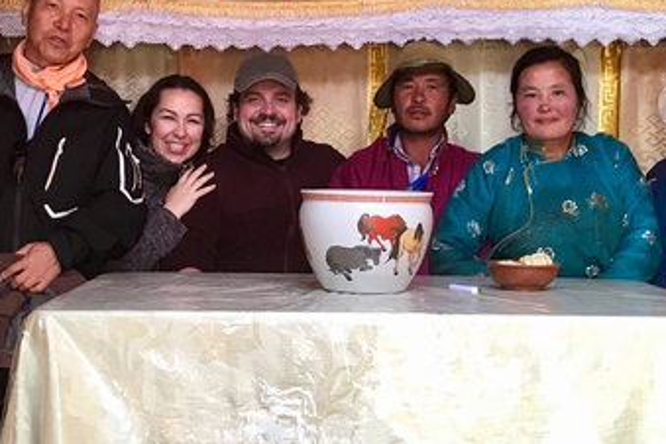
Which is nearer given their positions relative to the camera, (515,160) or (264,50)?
(515,160)

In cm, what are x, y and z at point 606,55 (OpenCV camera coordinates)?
(88, -53, 347)

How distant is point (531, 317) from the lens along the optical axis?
62.2 inches

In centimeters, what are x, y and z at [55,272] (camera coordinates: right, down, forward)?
(-60, 11, 231)

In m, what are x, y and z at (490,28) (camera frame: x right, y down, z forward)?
(0.49, -0.60, 3.33)

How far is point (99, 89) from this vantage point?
2575 mm

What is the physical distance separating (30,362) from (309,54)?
7.15 ft

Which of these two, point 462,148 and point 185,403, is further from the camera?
point 462,148

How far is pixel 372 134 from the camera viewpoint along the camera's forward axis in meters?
3.55

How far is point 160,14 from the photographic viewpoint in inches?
133

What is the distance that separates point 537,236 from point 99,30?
1.55 m

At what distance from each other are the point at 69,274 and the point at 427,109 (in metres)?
1.16

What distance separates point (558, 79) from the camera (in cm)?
266

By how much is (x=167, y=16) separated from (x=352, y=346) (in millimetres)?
2052

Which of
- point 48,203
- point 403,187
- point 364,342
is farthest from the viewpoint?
point 403,187

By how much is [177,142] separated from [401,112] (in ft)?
2.20

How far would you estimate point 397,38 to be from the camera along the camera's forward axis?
3.36 m

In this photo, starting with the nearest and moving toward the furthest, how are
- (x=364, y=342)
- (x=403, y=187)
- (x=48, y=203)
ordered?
1. (x=364, y=342)
2. (x=48, y=203)
3. (x=403, y=187)

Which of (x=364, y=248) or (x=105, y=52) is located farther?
(x=105, y=52)

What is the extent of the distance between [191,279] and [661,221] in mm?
1248

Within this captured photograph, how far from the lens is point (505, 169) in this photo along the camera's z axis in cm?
267

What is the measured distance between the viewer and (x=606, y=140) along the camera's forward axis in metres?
2.71

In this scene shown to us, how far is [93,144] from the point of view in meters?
2.49
